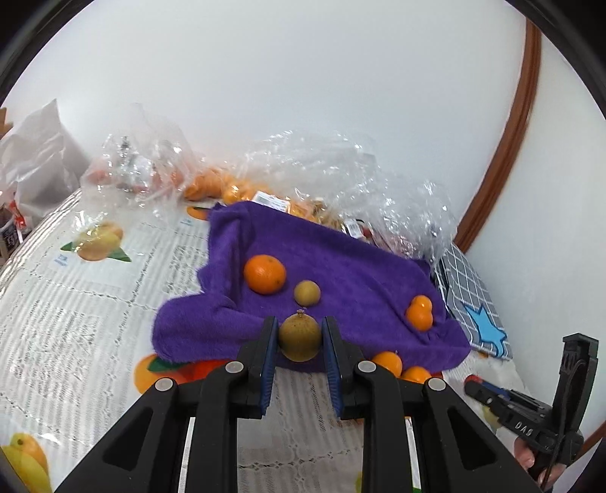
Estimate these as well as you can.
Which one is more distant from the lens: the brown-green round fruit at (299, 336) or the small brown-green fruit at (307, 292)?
The small brown-green fruit.
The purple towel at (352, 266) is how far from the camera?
35.1 centimeters.
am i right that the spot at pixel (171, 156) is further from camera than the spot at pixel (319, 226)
No.
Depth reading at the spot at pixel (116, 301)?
14.9 centimeters.
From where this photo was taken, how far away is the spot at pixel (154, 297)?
17.3 centimeters.
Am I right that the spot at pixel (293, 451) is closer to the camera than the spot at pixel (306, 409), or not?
Yes.
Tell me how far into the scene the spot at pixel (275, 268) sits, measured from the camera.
22.6 centimeters.
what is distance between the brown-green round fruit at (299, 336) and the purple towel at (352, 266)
25.4 centimeters.
